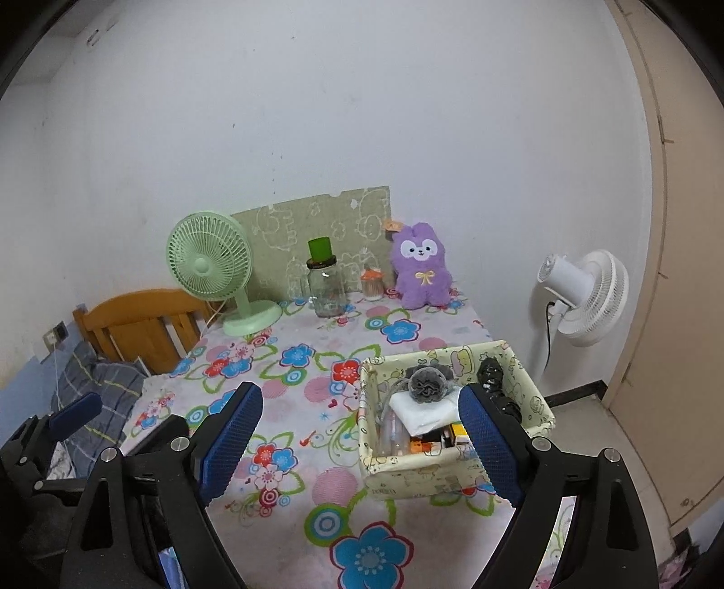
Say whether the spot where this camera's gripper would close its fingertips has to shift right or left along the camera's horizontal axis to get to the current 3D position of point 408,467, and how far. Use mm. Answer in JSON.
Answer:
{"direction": "right", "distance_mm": 41}

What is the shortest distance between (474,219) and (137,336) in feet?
4.226

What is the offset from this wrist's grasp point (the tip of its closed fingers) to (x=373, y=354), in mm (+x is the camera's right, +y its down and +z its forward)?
(26, 46, 395)

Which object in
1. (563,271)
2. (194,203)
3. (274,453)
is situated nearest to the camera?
(274,453)

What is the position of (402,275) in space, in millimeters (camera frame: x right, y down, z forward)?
(101, -85, 659)

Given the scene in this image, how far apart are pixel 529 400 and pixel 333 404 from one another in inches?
11.25

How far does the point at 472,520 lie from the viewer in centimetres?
21.8

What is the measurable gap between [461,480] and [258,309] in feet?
2.152

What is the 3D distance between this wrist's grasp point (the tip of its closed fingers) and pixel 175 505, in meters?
0.097

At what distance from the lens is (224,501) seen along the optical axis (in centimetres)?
26.9

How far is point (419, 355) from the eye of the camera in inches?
13.55

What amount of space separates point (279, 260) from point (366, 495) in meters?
0.655

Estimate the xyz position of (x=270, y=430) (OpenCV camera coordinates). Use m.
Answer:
(-0.135, 0.182, 0.382)

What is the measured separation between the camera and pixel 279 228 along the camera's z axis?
72.7 centimetres

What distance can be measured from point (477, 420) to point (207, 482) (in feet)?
0.321

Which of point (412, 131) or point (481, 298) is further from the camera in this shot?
point (481, 298)

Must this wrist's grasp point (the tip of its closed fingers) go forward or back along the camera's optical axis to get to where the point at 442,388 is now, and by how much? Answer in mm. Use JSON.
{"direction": "forward", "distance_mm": 165}

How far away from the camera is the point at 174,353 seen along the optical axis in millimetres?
913

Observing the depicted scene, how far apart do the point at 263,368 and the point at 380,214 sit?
1.567 ft

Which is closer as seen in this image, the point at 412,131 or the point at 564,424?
the point at 412,131

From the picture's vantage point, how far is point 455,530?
0.695ft

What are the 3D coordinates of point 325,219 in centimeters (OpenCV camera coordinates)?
(-9.2, -24.4, 71.6)

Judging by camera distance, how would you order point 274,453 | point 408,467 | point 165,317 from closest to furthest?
point 408,467 < point 274,453 < point 165,317

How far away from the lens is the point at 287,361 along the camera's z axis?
0.540 m

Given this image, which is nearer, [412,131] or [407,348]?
[407,348]

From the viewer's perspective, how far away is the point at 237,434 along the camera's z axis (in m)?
0.087

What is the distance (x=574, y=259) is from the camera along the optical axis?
0.724 m
